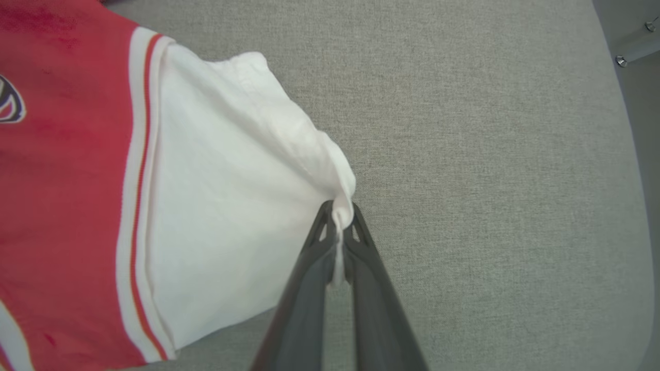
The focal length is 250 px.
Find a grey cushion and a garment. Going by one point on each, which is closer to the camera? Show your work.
Grey cushion: pixel (459, 91), depth ≈ 17.1 cm
Garment: pixel (163, 151), depth ≈ 13.1 cm
Comparison: 13.1 < 17.1
Closer to the camera: garment
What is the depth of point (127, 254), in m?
0.12
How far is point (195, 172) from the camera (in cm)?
13.2
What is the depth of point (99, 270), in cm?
12.0
